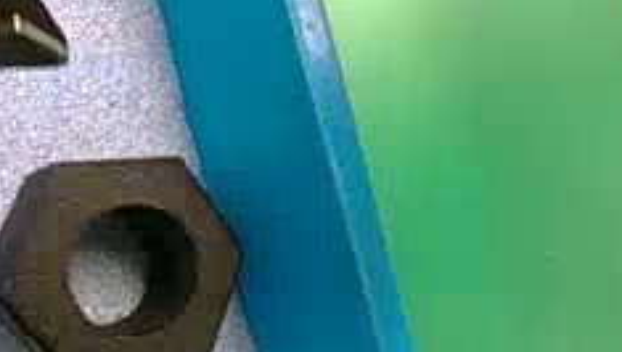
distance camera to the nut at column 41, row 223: 0.207 m
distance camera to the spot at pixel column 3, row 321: 0.215 m
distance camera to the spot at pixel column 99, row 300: 0.252 m
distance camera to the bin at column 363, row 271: 0.230 m
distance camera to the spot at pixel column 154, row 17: 0.287 m
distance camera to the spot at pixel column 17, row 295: 0.196 m
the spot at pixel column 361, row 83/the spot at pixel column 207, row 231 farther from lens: the spot at pixel column 361, row 83
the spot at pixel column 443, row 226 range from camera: 0.414 m
